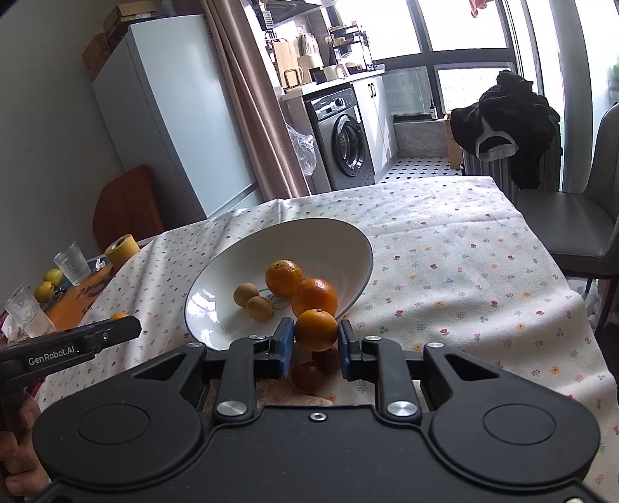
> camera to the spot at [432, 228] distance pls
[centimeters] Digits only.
33.4
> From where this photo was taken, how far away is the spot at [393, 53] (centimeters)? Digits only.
217.2
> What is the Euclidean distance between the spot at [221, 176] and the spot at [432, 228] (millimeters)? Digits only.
984
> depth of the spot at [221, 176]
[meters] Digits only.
1.126
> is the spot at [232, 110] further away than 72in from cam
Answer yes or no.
no
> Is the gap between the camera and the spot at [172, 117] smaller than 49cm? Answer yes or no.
no
